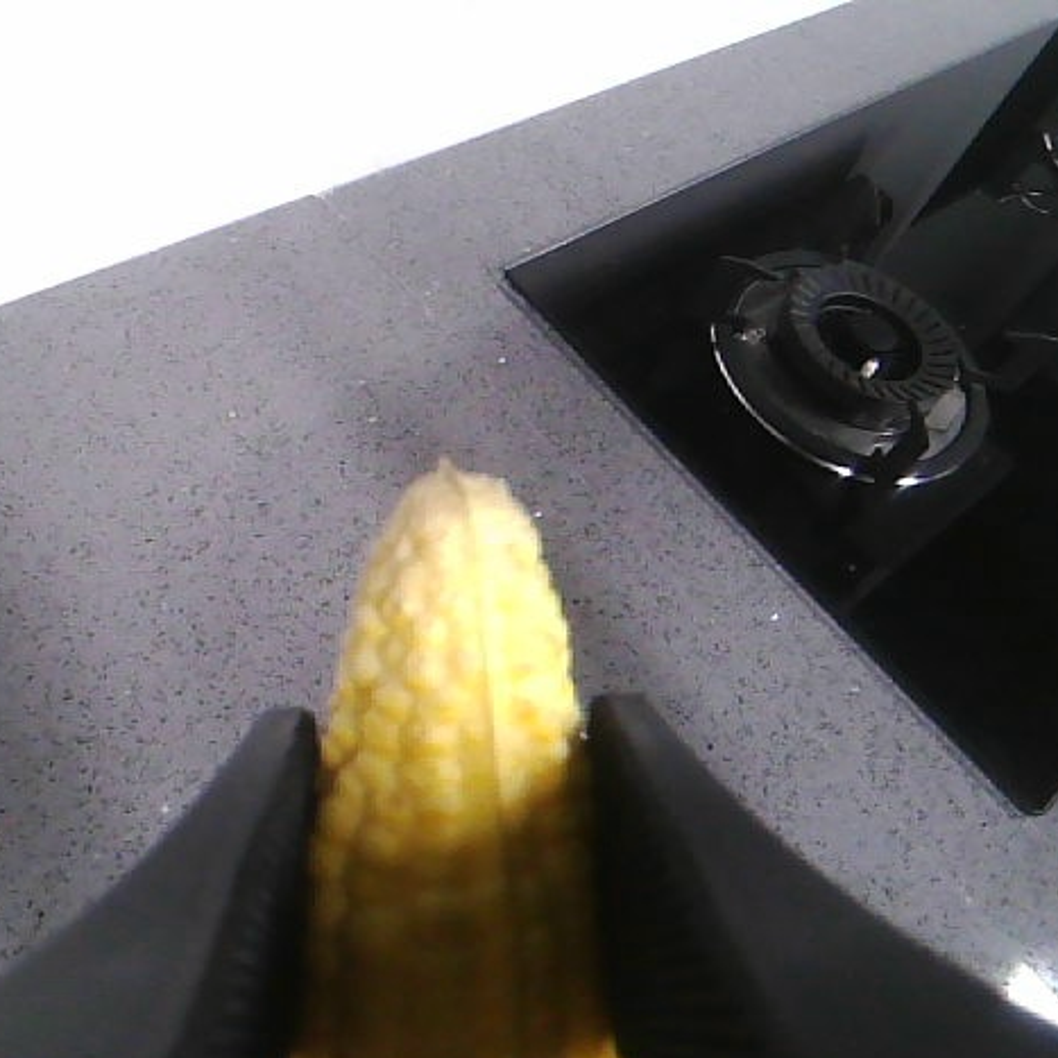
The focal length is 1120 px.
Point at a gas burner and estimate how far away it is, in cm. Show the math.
Location: (834, 356)
Opposite edges: (716, 323), (986, 416)
Span in the image = sqrt((986 - 716)**2 + (416 - 323)**2) = 286 px
Physical span ~ 16.8 cm
Distance from the camera = focal length * physical span / span in the image = 1120 * 16.8 / 286 = 65.8 cm
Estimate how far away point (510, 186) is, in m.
0.714
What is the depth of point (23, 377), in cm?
53.6
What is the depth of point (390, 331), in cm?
61.8
